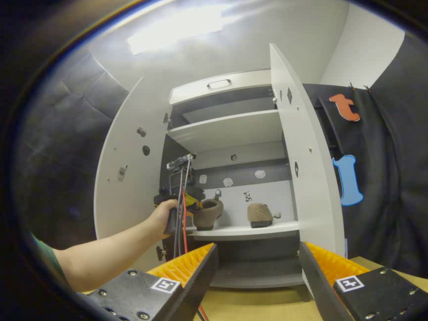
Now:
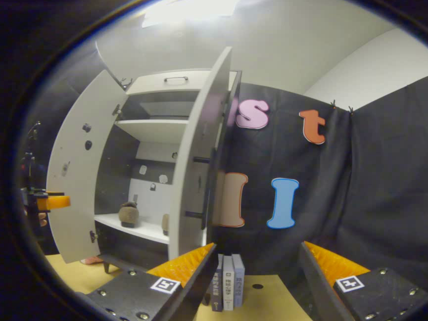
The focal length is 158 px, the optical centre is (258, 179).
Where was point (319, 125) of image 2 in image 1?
[350, 106]
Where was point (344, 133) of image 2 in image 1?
[372, 107]
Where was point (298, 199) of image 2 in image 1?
[359, 172]
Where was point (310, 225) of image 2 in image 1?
[378, 195]
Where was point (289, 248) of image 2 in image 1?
[367, 221]
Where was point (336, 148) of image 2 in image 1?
[371, 121]
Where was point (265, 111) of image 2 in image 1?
hidden
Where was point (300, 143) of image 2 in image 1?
[341, 124]
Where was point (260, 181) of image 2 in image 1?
hidden
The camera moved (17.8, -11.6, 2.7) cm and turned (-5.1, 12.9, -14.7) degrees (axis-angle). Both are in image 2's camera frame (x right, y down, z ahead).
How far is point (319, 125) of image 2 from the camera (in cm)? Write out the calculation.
In image 1: (350, 106)
Lens distortion: too large to triangulate
Depth ~ 95.6 cm
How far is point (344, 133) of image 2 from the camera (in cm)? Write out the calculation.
In image 1: (372, 107)
Lens distortion: too large to triangulate
Depth ~ 96.8 cm
